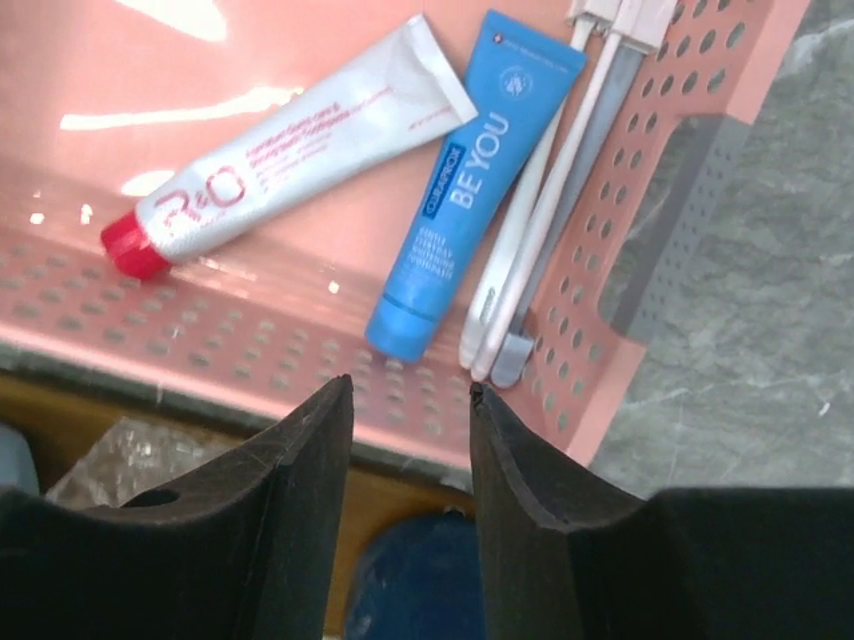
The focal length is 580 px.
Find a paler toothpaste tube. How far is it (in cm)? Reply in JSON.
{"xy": [390, 100], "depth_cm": 23.4}
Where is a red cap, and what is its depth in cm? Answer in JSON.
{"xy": [131, 252], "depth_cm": 23.4}
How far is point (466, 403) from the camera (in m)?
0.252
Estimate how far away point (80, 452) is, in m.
0.263
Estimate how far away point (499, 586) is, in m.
0.081
